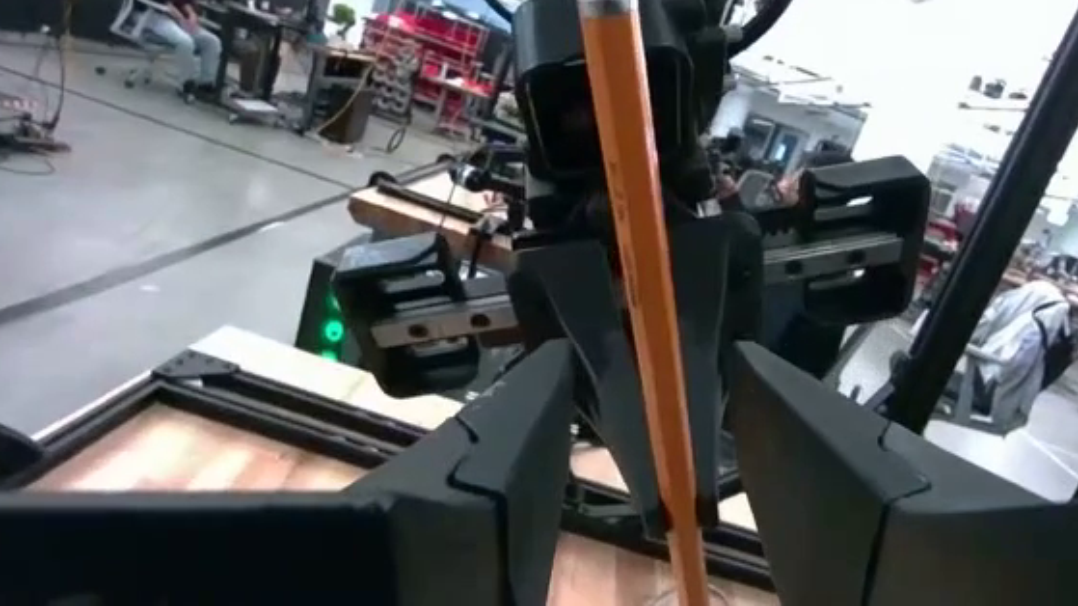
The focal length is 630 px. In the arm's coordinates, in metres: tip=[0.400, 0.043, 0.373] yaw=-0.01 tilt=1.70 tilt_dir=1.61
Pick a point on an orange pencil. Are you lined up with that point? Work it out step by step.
Orange pencil: pixel (652, 336)
Going straight down, the gripper lands at: (661, 373)
Error right in the picture ≈ -0.005 m
Error up in the picture ≈ -0.007 m (measured in the arm's xy plane; from this camera angle, the point appears above the landing spot)
Picture right, in the arm's axes = (cos(yaw), sin(yaw)) = (cos(-0.01), sin(-0.01)) = (1.000, -0.010)
Picture up, in the arm's axes = (-sin(yaw), cos(yaw)) = (0.010, 1.000)
Move = error right * picture right + error up * picture up = -0.005 * (1.000, -0.010) + (-0.007) * (0.010, 1.000) = (-0.005, -0.007) m
Goal = tip + move = (0.400, 0.043) + (-0.005, -0.007) = (0.395, 0.036) m
Distance to move = sqrt((-0.005)^2 + (-0.007)^2) = 0.009 m
Lined up (within 0.02 m)? 0.009 < 0.02, so yes
